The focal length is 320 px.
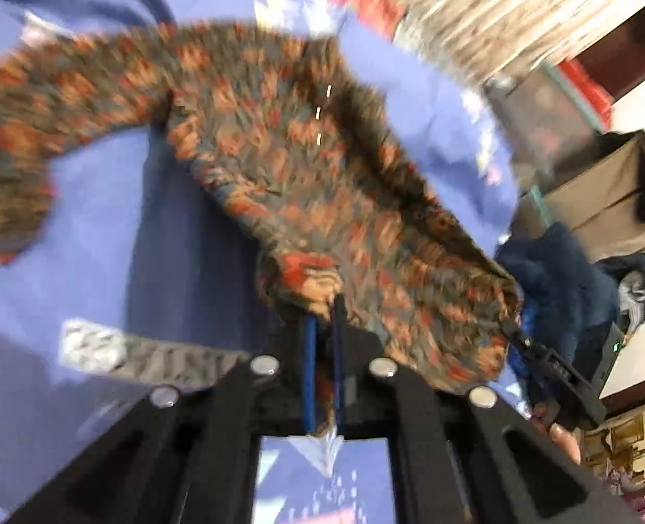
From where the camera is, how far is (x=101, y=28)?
0.891 ft

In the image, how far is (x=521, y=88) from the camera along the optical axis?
1161 millimetres

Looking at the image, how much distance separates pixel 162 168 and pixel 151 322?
0.500ft

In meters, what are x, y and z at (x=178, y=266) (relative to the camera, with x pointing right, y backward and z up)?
(-0.125, -0.263, -0.006)

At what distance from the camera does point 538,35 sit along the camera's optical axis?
974mm

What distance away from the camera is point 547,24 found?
0.907 m

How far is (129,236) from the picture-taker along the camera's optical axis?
0.246 metres

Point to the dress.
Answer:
[296,158]

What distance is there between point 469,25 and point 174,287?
145.7cm

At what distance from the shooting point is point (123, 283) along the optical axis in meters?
0.230

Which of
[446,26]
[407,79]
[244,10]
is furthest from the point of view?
[446,26]

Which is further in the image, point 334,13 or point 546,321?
point 546,321

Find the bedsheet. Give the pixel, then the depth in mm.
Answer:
(81, 221), 216 mm

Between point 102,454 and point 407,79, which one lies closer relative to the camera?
point 102,454

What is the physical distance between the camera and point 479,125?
0.688 m

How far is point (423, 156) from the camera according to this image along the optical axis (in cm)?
64.5

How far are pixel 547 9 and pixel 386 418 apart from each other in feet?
5.552

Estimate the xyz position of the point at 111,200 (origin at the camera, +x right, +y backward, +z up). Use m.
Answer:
(-0.187, -0.241, 0.051)

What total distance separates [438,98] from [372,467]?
671mm
